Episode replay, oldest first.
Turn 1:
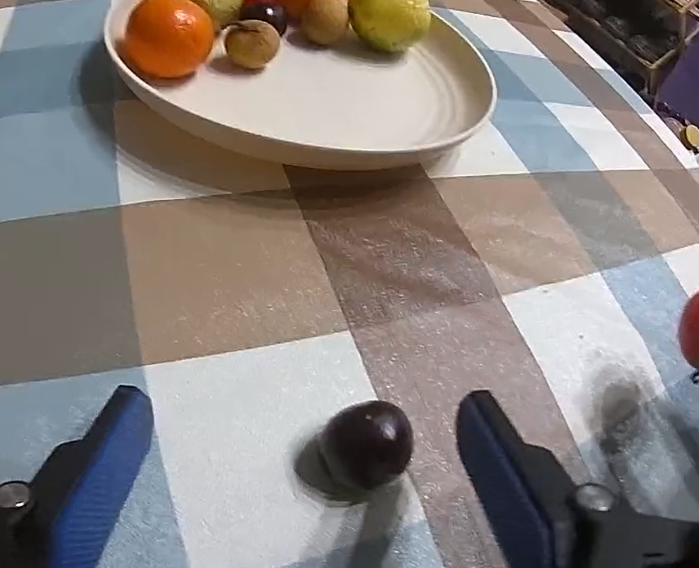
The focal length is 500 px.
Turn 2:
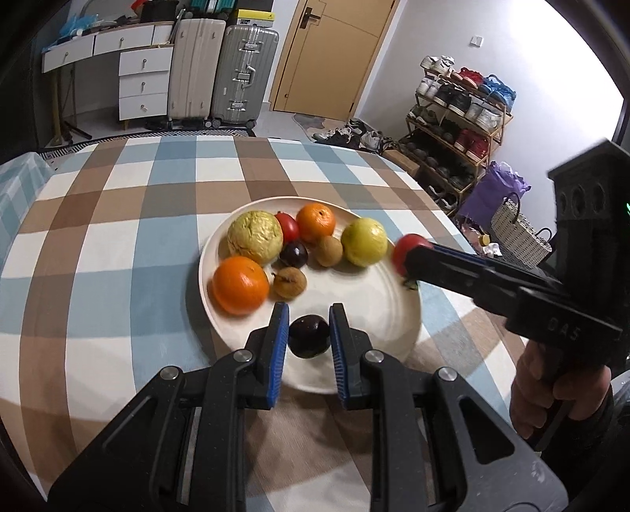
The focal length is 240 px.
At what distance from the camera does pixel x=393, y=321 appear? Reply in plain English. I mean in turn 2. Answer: Measured from the camera, pixel x=393, y=321 is 272 millimetres away.
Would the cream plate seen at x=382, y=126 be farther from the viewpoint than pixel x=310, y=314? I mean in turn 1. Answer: yes
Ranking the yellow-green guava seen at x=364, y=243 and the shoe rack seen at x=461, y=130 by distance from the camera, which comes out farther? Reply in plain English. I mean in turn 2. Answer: Checking the yellow-green guava seen at x=364, y=243 against the shoe rack seen at x=461, y=130, the farther from the camera turns out to be the shoe rack.
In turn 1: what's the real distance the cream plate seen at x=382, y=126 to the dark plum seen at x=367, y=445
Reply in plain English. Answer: The distance from the cream plate seen at x=382, y=126 to the dark plum seen at x=367, y=445 is 208 millimetres.
